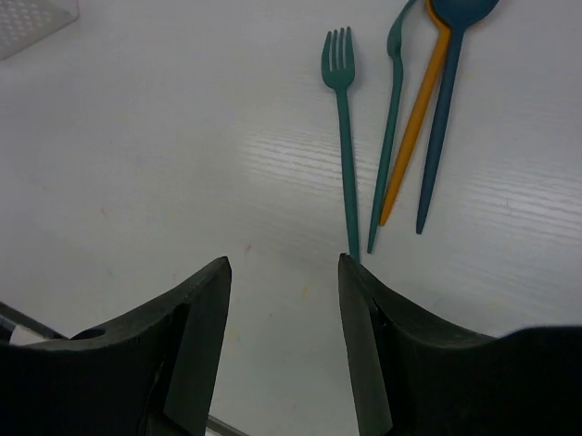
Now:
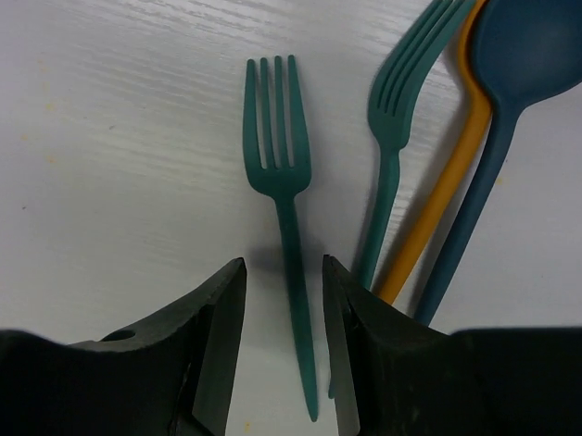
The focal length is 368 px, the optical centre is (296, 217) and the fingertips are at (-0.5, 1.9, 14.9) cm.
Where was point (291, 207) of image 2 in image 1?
[345, 97]
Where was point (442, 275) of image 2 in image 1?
[434, 146]
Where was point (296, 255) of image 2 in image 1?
[347, 131]
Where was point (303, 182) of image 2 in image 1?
[351, 78]
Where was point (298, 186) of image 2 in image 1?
[348, 80]
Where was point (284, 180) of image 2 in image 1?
[341, 78]
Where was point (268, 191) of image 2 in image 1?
[333, 85]
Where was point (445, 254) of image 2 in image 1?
[434, 130]
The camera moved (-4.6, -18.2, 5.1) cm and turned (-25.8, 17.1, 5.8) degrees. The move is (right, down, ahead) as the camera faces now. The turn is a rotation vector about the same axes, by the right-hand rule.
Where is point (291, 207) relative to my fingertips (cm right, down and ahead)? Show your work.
Match in image 1: (345, 97)
Lens distortion: small
Corrected for the turn = (345, 97) rotated by (25.8, -17.1, -5.8) degrees = (203, -141)
Parallax in y = -141 - 207 = -348 px
Pixels from centre = -141 - 217 = -358 px
Depth = (focal length · move down - pixels from centre · move ahead) / parallax = (368 · (-18.2) - (-358) · 5.1) / (-348) = (-6697.6 - (-1825.8)) / (-348) = -4871.8 / (-348) = 14.0 cm
Right of the camera = (x - centre x) · depth / focal length = (291 - 296) · 14.0 / 368 = -0.2 cm
Down from the camera = (y - centre y) · depth / focal length = (207 - 217) · 14.0 / 368 = -0.4 cm
Offset = (right, down, depth) - fingertips = (-0.2, -0.4, 14.0) - (-0.5, 1.9, 14.9) = (0.3, -2.3, -0.9) cm
Between the fingers? no
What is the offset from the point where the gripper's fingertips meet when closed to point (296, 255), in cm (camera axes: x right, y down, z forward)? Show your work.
Match in image 1: (347, 131)
Lens distortion: small
Corrected for the turn = (347, 131) rotated by (25.8, -17.1, -5.8) degrees = (212, -83)
Parallax in y = -83 - 255 = -338 px
Pixels from centre = -83 - 217 = -300 px
Depth = (focal length · move down - pixels from centre · move ahead) / parallax = (368 · (-18.2) - (-300) · 5.1) / (-338) = (-6697.6 - (-1530)) / (-338) = -5167.6 / (-338) = 15.3 cm
Right of the camera = (x - centre x) · depth / focal length = (296 - 296) · 15.3 / 368 = 0.0 cm
Down from the camera = (y - centre y) · depth / focal length = (255 - 217) · 15.3 / 368 = 1.6 cm
Offset = (right, down, depth) - fingertips = (0.0, 1.6, 15.3) - (-0.5, 1.9, 14.9) = (0.5, -0.3, 0.4) cm
Between the fingers? maybe
